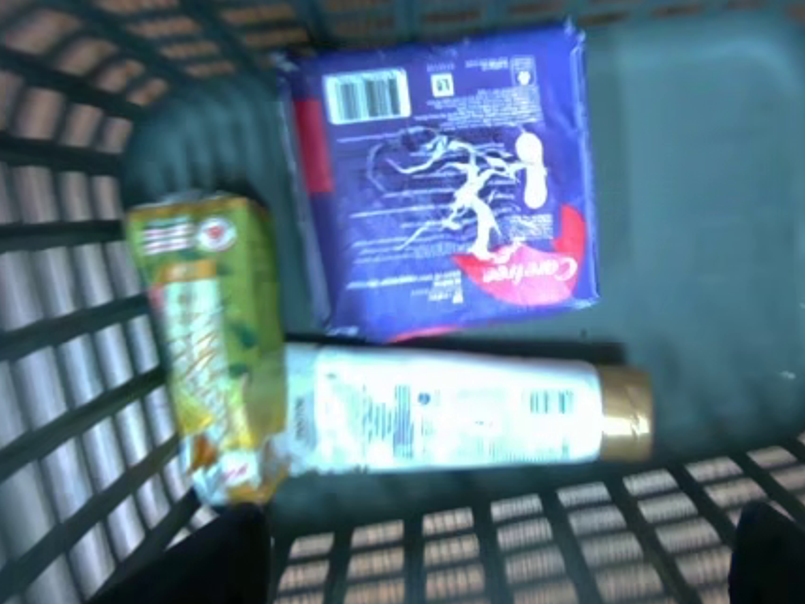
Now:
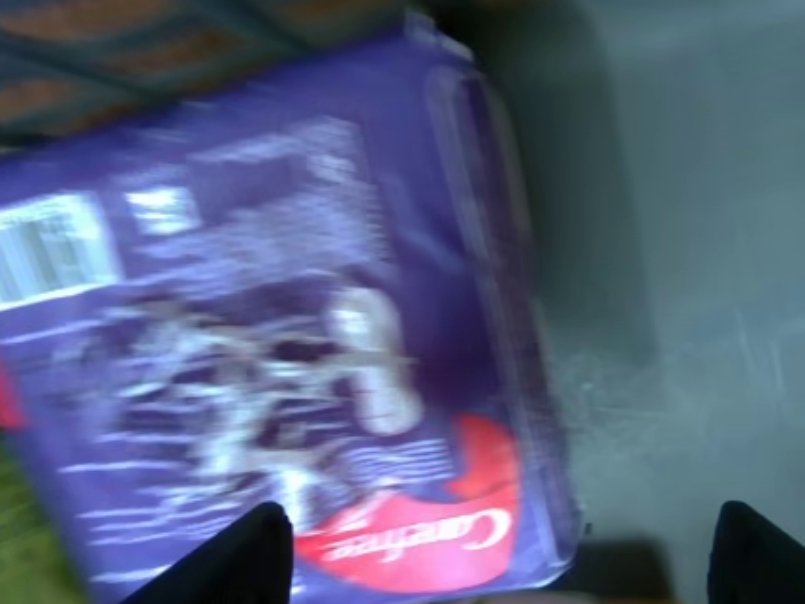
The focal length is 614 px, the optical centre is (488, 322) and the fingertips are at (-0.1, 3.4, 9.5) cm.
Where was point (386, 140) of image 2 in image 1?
[549, 70]
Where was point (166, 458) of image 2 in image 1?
[429, 203]
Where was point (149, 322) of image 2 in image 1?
[428, 134]
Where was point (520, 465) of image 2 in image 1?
[585, 236]
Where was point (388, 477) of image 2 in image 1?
[521, 235]
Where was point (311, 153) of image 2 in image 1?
[515, 69]
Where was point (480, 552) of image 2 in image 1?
[560, 283]
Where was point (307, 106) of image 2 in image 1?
[517, 48]
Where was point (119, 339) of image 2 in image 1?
[409, 142]
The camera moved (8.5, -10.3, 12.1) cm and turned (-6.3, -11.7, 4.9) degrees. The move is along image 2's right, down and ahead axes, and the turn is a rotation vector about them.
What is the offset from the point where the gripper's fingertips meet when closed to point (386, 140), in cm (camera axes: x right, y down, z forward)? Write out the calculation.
In image 1: (549, 70)
Lens distortion: small
With the camera's turn undone = (549, 70) rotated by (6.3, 11.7, -4.9) degrees = (660, -36)
Shift in x = 660 − 386 = 274 px
Pixels from centre = 660 − 488 = 172 px
Depth = (focal length × move right − pixels from centre × move ahead) ÷ shift = (614 × 8.5 − 172 × 12.1) ÷ 274 = (5219 − 2081.2) ÷ 274 = 3137.8 ÷ 274 = 11.5 cm
Right of the camera = (x − centre x) × depth ÷ focal length = (386 − 488) × 11.5 ÷ 614 = -1.9 cm
Down from the camera = (y − centre y) × depth ÷ focal length = (140 − 322) × 11.5 ÷ 614 = -3.4 cm
Offset = (right, down, depth) − fingertips = (-1.9, -3.4, 11.5) − (-0.1, 3.4, 9.5) = (-1.8, -6.8, 2.0) cm
Between the fingers? no
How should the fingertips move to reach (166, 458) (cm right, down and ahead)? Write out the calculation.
In image 1: (429, 203)
Lens distortion: small
With the camera's turn undone = (429, 203) rotated by (6.3, 11.7, -4.9) degrees = (542, 131)
Shift in x = 542 − 166 = 376 px
Pixels from centre = 542 − 488 = 54 px
Depth = (focal length × move right − pixels from centre × move ahead) ÷ shift = (614 × 8.5 − 54 × 12.1) ÷ 376 = (5219 − 653.4) ÷ 376 = 4565.6 ÷ 376 = 12.1 cm
Right of the camera = (x − centre x) × depth ÷ focal length = (166 − 488) × 12.1 ÷ 614 = -6.3 cm
Down from the camera = (y − centre y) × depth ÷ focal length = (458 − 322) × 12.1 ÷ 614 = 2.7 cm
Offset = (right, down, depth) − fingertips = (-6.3, 2.7, 12.1) − (-0.1, 3.4, 9.5) = (-6.2, -0.7, 2.6) cm
Between the fingers? no
